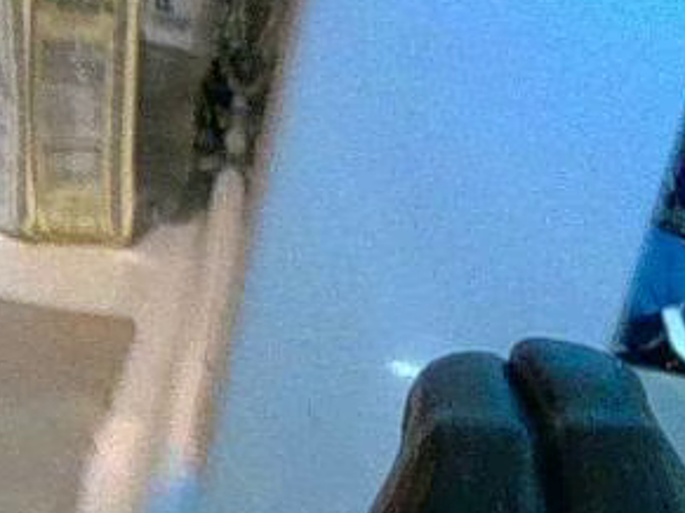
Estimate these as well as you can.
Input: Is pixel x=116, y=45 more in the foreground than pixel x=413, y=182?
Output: No.
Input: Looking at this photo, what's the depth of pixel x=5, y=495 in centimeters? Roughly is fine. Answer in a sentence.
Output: It's about 29 cm away.
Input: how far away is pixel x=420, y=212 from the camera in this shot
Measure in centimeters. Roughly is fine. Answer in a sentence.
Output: The camera is 23 cm from pixel x=420, y=212.
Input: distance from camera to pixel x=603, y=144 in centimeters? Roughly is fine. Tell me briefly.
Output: Roughly 23 cm from the viewpoint.
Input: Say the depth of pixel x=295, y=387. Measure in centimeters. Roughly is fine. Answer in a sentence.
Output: That's 23 cm.
